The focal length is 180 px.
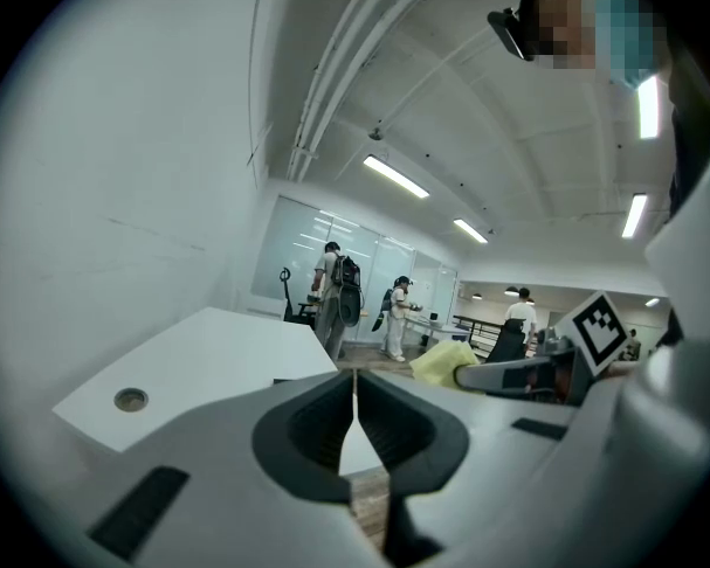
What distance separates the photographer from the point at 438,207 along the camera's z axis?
3.637 meters

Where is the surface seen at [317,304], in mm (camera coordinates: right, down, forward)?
(-520, 285, 2411)

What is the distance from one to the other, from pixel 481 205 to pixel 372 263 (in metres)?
2.871

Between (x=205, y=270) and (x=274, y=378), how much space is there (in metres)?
1.282

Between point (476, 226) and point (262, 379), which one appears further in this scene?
point (476, 226)

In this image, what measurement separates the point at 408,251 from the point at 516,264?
2778mm

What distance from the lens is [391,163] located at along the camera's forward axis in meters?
2.661

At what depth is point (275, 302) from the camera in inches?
45.62

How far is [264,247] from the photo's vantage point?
2.527 meters

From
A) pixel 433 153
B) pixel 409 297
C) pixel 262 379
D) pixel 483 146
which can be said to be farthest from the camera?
pixel 409 297

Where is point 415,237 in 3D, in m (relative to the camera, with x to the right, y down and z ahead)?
(1.395, -1.065, 3.856)

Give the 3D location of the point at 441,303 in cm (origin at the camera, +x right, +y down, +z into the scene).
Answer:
(232.3, 52.0, 443.6)

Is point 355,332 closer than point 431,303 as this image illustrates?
Yes

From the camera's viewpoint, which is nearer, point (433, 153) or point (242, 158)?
point (242, 158)

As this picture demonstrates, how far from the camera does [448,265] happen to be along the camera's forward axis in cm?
448.9

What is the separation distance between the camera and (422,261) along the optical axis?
4019 millimetres

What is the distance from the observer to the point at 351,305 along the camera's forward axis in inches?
74.54

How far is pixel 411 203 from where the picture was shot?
3.694 meters

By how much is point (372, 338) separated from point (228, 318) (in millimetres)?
3134

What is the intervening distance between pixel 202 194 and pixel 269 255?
181.0 centimetres

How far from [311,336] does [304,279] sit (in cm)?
212.4

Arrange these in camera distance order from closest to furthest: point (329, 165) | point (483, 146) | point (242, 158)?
point (242, 158)
point (483, 146)
point (329, 165)

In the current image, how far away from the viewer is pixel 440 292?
438.4 cm
